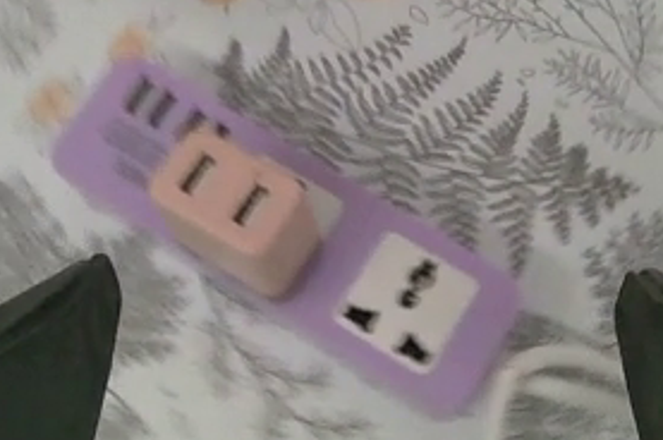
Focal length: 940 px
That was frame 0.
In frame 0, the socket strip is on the left.
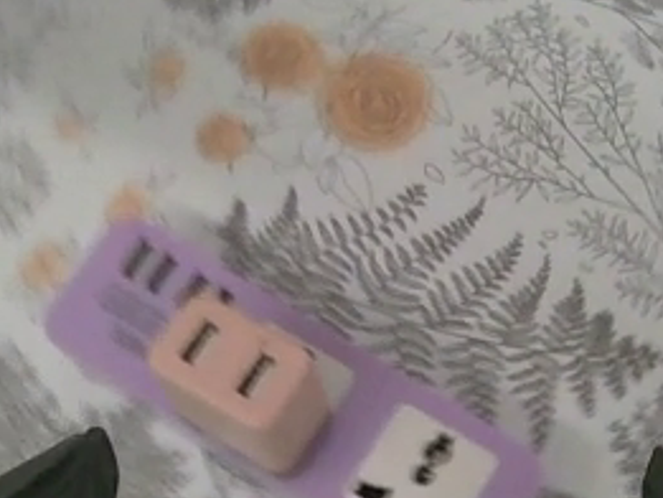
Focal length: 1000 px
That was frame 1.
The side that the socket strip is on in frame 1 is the left.
